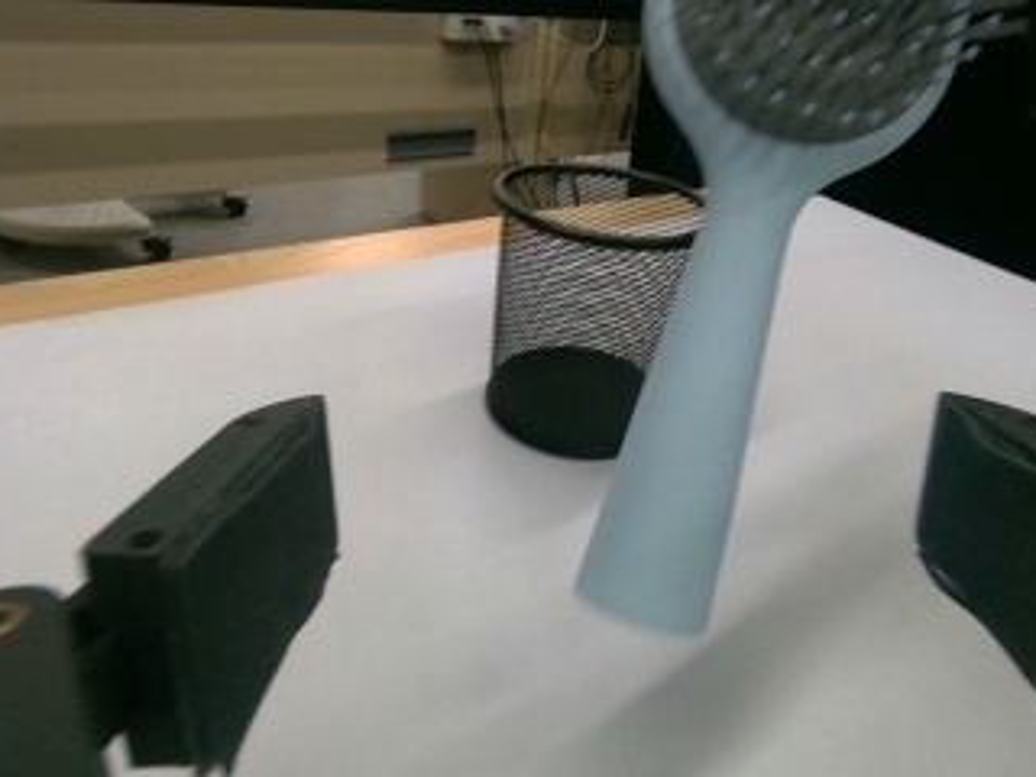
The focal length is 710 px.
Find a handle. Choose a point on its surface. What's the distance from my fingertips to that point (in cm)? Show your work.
Where the fingertips would meet: at (611, 435), depth ≈ 11.4 cm
Handle: at (652, 561), depth ≈ 14.7 cm
Forward = object depth - fingertip depth = 14.7 - 11.4 = 3.3 cm
Right of the fingertips ≈ 1.1 cm
Down from the fingertips ≈ 2.9 cm
Straight-line distance = √(forward² + right² + down²) = √(3.3² + 1.1² + 2.9²) = 4.5 cm
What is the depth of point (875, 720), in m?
0.20
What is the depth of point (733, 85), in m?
0.16
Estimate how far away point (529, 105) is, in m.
1.57
